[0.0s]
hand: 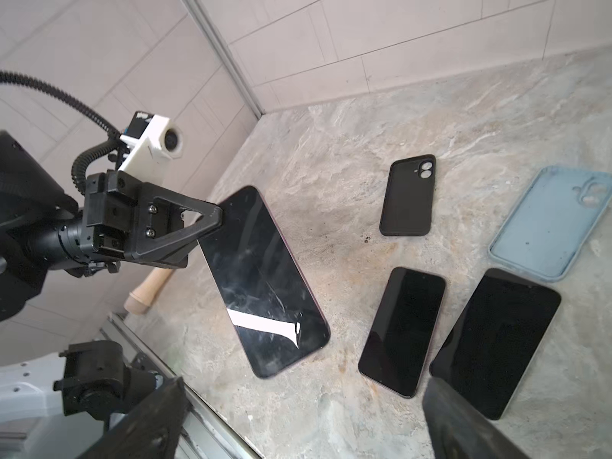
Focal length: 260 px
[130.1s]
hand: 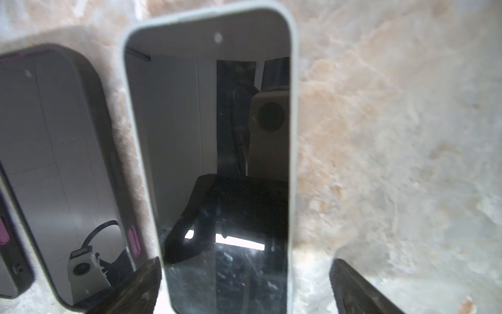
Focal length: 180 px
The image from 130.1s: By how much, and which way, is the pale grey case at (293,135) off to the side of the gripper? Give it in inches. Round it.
1 inch right
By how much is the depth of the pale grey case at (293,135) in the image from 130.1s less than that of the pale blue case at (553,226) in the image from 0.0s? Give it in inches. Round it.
9 inches
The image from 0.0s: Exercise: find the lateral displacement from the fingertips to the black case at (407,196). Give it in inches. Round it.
7 inches right
